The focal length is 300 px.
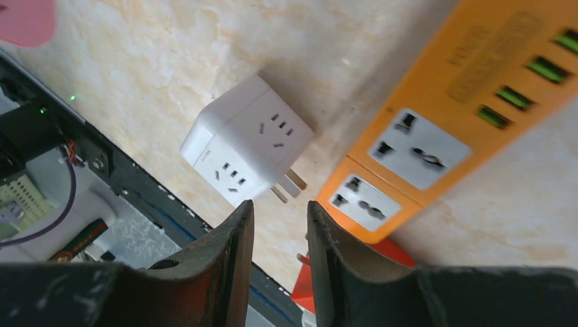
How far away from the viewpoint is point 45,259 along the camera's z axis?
17.06 inches

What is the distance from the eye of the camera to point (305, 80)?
0.179m

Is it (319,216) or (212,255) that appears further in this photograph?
(319,216)

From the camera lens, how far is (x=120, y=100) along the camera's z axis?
0.989 ft

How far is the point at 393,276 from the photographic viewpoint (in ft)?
0.200

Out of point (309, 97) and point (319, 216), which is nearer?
point (319, 216)

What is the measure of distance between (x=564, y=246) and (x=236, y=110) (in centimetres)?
19.5

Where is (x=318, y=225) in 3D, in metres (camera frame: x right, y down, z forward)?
(0.011, 0.022, 0.108)

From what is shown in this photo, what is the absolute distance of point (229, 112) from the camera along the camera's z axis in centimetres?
16.0

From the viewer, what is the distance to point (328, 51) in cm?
16.1

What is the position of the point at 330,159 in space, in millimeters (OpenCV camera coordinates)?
(29, -5, 206)

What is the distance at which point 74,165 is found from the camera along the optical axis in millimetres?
493

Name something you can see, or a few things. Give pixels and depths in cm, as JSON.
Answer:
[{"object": "orange strip", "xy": [464, 115], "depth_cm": 11.5}]

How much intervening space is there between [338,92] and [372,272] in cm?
12.7

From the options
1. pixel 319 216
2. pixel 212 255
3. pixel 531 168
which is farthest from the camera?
pixel 531 168

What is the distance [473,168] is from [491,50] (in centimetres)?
5.0

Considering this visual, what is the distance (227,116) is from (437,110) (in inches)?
3.99

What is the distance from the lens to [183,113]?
259 millimetres
